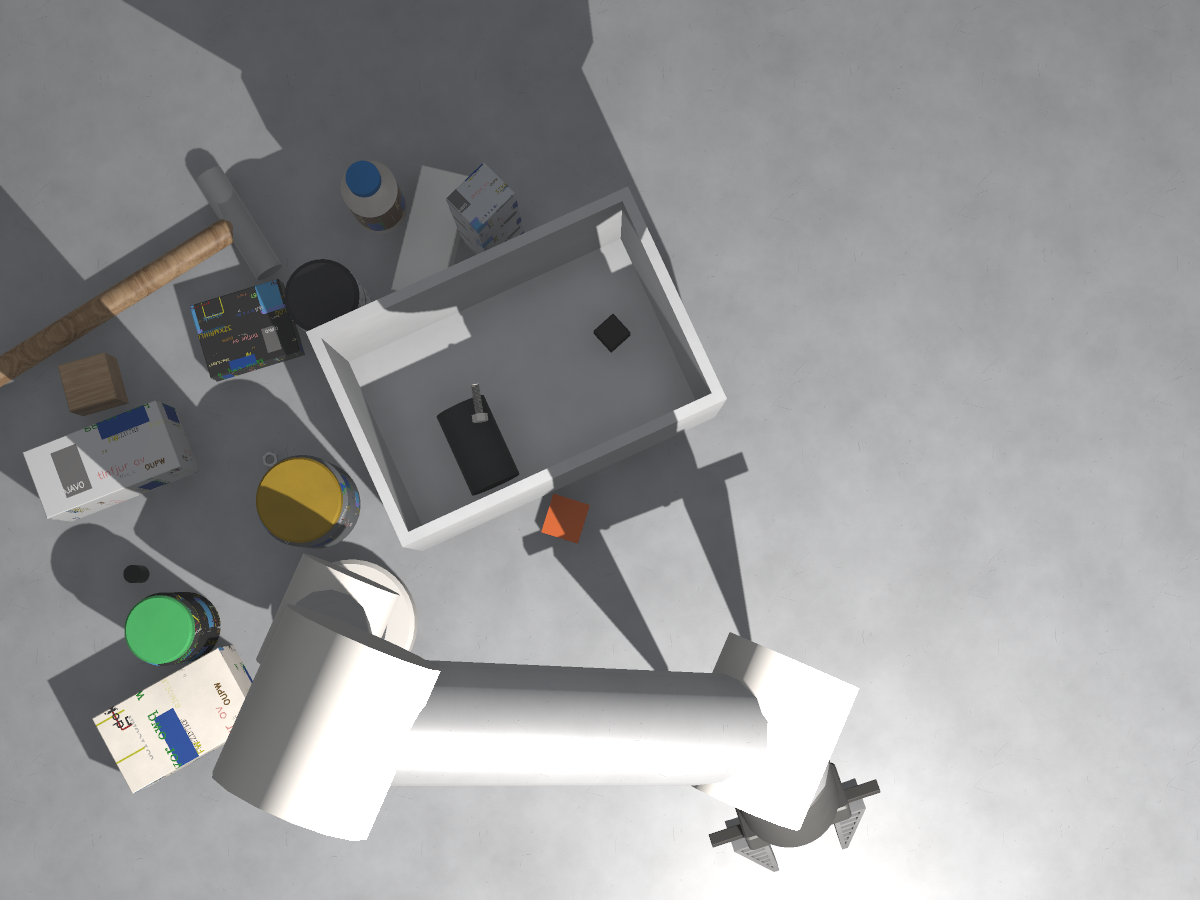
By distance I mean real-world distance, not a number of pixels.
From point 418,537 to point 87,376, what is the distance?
373 millimetres

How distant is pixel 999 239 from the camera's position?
170.0 centimetres

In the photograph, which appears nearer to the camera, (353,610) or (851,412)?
(353,610)

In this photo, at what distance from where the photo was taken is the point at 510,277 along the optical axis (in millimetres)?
1641

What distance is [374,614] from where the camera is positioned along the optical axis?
148.3 cm

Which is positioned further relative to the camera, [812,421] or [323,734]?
[812,421]

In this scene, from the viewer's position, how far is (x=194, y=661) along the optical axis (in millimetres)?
1604

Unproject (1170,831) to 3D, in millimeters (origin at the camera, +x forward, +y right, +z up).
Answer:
(1658, 525, -351)

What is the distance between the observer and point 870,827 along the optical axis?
1.659 m

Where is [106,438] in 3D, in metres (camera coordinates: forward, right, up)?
(1.611, -0.442, 0.010)

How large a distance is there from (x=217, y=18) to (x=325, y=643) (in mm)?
978

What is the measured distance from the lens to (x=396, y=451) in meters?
1.683

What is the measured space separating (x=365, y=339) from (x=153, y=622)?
1.019 ft

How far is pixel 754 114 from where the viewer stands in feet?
5.608

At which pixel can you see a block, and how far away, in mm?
(429,229), 1667 mm

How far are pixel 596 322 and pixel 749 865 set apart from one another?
523 mm

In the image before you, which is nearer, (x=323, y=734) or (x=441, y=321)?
(x=323, y=734)

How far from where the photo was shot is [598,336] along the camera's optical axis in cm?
167.1
